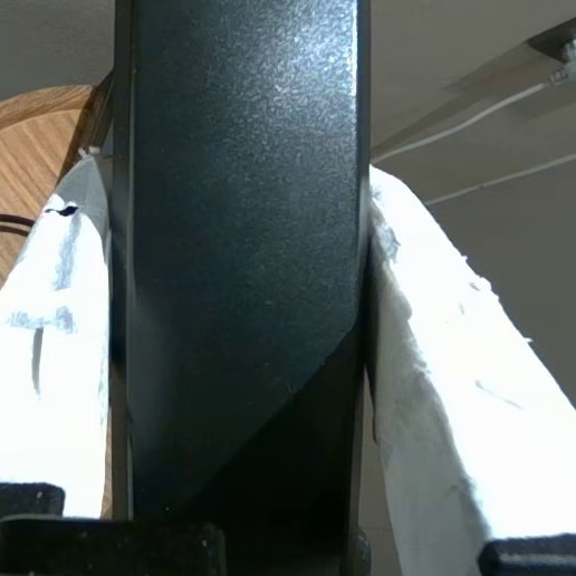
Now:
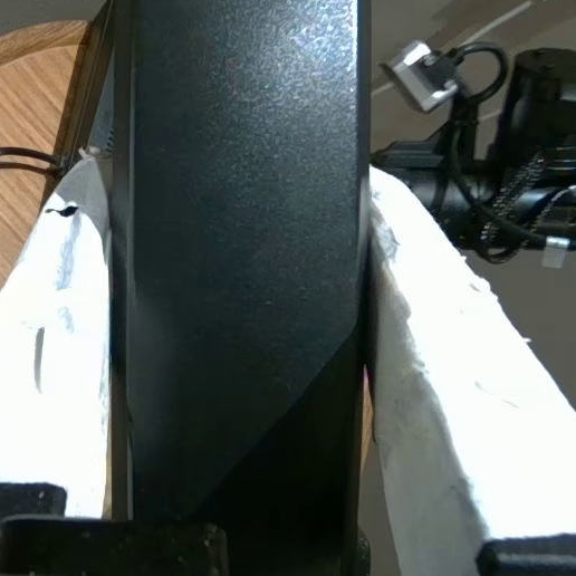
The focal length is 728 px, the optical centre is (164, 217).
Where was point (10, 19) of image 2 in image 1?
[22, 66]
